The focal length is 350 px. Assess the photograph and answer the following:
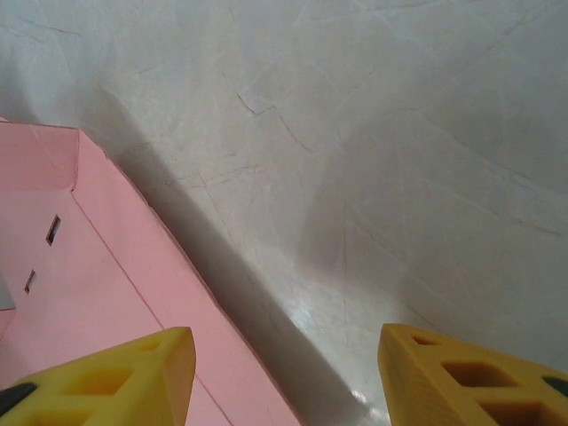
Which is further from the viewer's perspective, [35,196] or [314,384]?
[35,196]

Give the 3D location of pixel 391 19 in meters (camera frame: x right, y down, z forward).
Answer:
(0.029, -0.050, 0.088)

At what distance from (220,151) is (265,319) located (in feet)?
0.198

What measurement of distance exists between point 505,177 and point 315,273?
0.057 meters

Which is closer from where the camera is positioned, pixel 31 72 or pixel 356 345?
pixel 356 345

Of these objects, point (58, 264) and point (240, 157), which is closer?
point (240, 157)

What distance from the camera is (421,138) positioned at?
8.9cm

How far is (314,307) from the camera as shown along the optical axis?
11.1 centimetres

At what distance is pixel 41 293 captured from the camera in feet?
0.629

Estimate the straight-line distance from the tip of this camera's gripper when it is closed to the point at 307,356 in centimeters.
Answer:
2.6

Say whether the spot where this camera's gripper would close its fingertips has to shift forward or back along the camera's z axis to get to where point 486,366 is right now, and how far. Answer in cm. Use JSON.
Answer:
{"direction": "back", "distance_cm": 2.3}

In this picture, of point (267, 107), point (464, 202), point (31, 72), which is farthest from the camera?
point (31, 72)

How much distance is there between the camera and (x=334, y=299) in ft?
0.352

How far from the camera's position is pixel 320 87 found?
100mm

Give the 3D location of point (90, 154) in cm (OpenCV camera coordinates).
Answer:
(-7.9, -2.5, 14.5)

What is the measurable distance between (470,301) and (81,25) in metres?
0.176

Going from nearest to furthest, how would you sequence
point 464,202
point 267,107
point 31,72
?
point 464,202 < point 267,107 < point 31,72

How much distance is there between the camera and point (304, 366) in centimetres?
11.6

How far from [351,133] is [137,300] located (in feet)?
0.375

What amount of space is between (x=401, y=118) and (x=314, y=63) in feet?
0.098

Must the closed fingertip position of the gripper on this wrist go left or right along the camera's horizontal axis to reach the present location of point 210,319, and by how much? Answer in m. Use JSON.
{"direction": "left", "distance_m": 0.027}

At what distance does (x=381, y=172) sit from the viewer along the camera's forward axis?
95 mm

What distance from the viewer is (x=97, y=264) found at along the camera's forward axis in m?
0.161

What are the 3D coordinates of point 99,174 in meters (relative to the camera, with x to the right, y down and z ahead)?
(-0.075, -0.017, 0.145)

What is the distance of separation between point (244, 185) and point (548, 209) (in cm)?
8.3

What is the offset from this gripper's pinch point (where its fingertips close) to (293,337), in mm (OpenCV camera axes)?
(3, 6, 23)

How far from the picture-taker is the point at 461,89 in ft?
0.273
